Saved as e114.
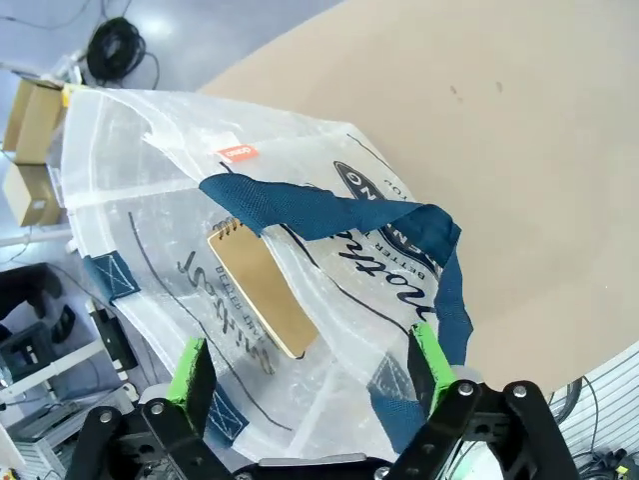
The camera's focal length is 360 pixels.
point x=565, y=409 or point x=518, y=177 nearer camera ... point x=518, y=177
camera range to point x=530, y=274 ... 39.5 centimetres
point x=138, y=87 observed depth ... 146.2 centimetres
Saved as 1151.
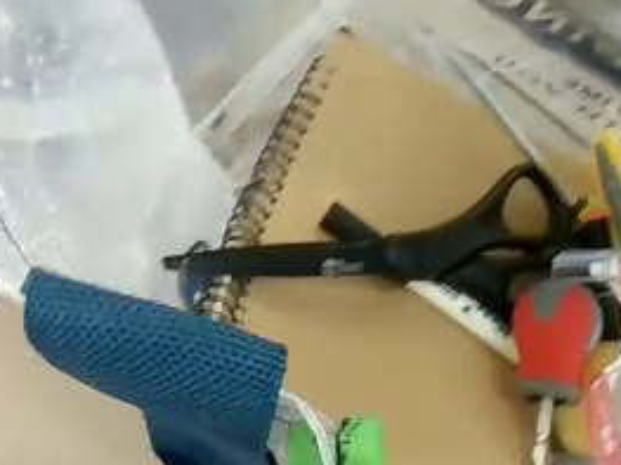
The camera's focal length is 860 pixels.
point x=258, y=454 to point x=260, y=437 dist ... 0.5 centimetres
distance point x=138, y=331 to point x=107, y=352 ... 0.6 centimetres
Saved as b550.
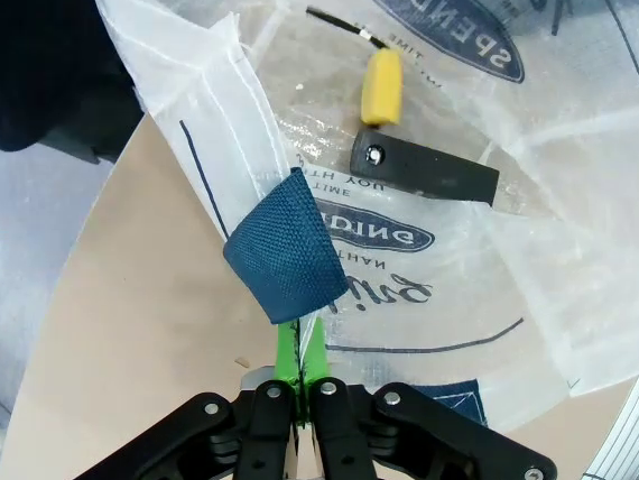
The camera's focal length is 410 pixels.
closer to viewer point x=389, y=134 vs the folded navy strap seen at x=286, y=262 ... the folded navy strap seen at x=286, y=262
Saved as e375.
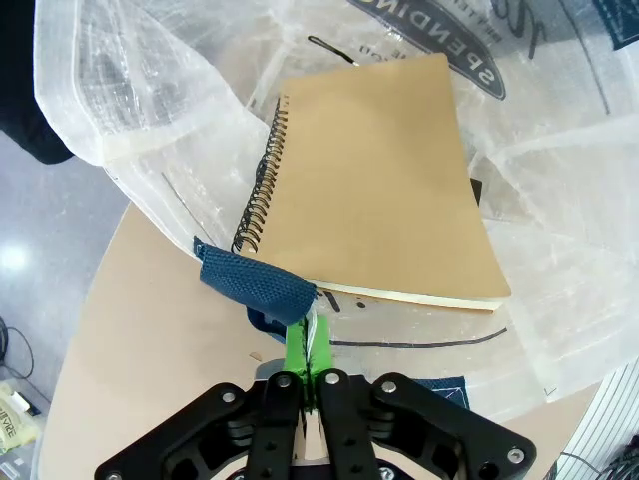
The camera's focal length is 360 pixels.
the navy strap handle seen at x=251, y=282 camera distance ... 11.6 centimetres
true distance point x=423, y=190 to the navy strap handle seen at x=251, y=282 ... 13.8 centimetres
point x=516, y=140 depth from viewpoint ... 22.9 centimetres
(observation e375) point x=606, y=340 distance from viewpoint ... 12.5 centimetres
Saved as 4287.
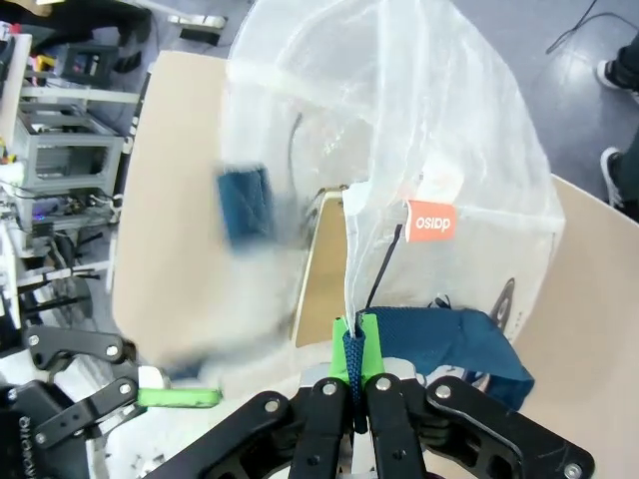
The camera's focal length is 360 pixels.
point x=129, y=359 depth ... 14.9 centimetres
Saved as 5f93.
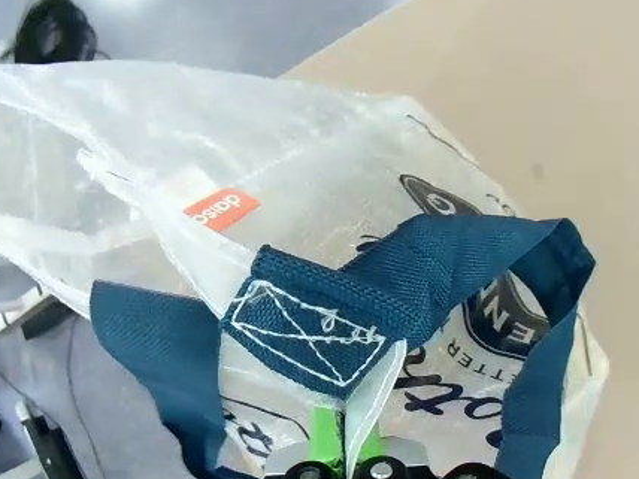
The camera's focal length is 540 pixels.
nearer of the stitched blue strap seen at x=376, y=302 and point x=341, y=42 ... the stitched blue strap seen at x=376, y=302
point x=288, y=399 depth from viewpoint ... 13.2 centimetres
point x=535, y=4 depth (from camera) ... 41.9 centimetres
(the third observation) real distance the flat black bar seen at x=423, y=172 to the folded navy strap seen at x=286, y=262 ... 20.4 centimetres
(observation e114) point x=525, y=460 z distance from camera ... 7.0 centimetres
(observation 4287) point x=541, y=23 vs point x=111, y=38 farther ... point x=111, y=38
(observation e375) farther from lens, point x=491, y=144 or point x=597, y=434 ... point x=597, y=434
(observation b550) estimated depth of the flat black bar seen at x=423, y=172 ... 30.1 centimetres
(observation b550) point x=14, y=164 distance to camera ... 122.4 centimetres
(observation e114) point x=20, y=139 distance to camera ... 130.0 centimetres
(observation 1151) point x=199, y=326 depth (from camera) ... 11.9 centimetres
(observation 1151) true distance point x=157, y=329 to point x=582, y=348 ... 21.4 centimetres
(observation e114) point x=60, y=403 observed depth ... 185.3 centimetres
